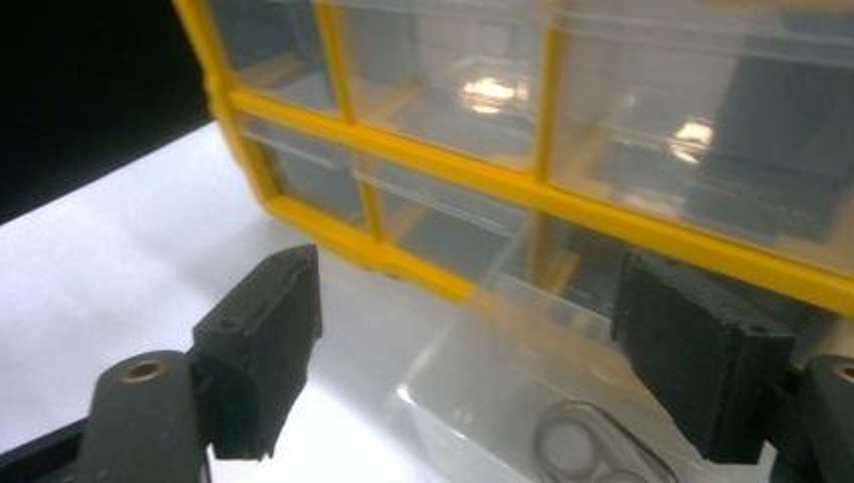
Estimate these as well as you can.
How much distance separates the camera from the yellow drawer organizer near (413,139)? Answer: The camera is 23.8 cm from the yellow drawer organizer near (413,139).
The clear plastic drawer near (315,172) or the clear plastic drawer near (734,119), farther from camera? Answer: I'd go with the clear plastic drawer near (315,172).
